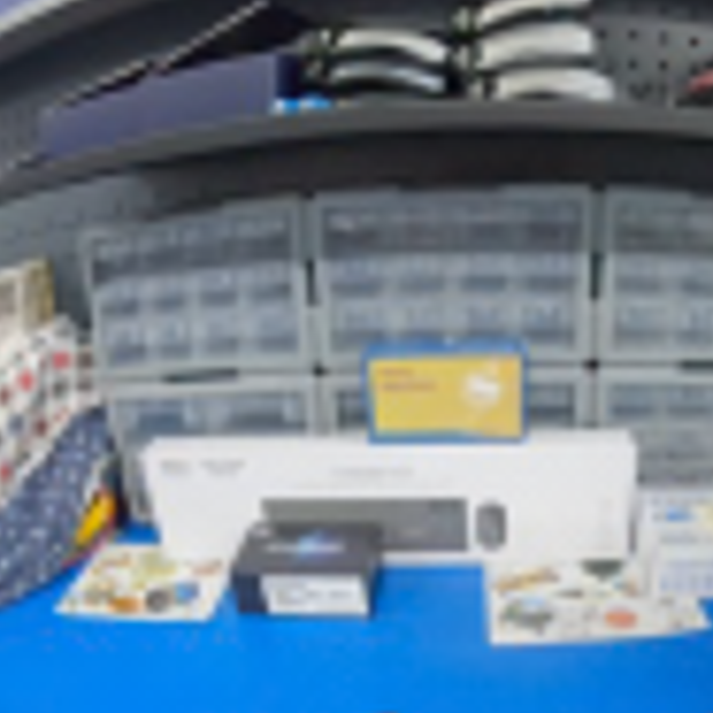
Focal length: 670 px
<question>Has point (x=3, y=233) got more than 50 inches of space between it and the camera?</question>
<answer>no</answer>
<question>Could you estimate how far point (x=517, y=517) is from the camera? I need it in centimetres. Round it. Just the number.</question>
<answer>65</answer>
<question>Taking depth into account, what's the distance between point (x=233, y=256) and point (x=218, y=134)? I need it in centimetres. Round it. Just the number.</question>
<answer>20</answer>
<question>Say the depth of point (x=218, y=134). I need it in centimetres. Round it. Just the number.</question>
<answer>53</answer>
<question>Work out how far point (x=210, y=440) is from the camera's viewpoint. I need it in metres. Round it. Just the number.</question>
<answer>0.73</answer>
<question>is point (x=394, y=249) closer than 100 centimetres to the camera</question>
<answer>yes</answer>
